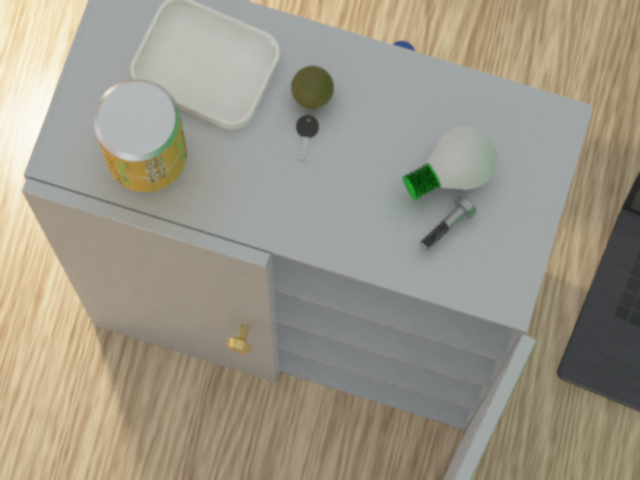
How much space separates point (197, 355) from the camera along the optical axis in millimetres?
2291

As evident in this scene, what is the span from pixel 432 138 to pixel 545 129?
10.4 centimetres

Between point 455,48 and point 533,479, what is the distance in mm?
554

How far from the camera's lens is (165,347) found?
2.308 m

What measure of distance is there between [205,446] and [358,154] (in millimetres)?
664

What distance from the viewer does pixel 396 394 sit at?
2298 mm

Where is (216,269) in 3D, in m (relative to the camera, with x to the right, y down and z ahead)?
(-0.097, 0.028, 1.783)

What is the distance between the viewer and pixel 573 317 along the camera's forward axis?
2328mm

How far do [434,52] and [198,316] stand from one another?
0.561m

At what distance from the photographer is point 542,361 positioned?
7.594 ft

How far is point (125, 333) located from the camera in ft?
7.553

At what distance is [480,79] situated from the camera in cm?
175.3

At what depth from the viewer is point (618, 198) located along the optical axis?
2.366 meters

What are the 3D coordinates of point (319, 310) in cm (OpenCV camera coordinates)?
(-0.1, 7.5, 201.0)

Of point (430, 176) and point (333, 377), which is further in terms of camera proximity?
point (333, 377)

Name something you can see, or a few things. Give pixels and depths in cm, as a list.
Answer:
- can [141,135]: 162.2 cm
- bolt [449,221]: 170.2 cm

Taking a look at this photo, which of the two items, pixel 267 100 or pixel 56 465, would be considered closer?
pixel 267 100
